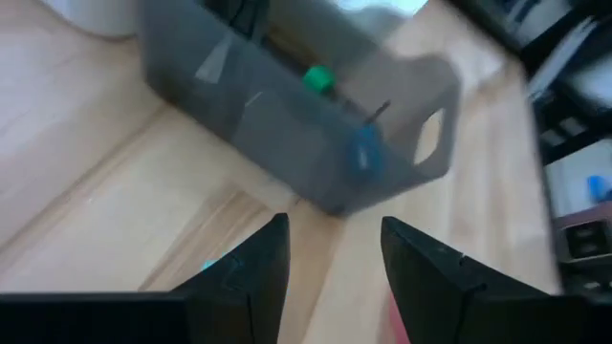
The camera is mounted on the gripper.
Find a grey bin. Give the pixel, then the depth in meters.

287,125, 0.171 metres

